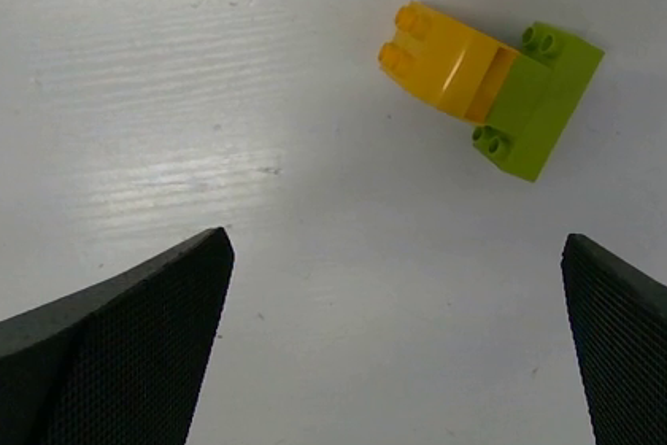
**To widen the gap between the loose orange-yellow brick seen at column 437, row 65 and the loose lime green brick seen at column 540, row 100 by moving only the loose orange-yellow brick seen at column 437, row 65, should it be shoved right or left in the image?**
left

**Camera's view: is leftward or rightward the way to push the loose lime green brick seen at column 540, row 100 so it ends up touching the loose orange-yellow brick seen at column 437, row 65?**
leftward

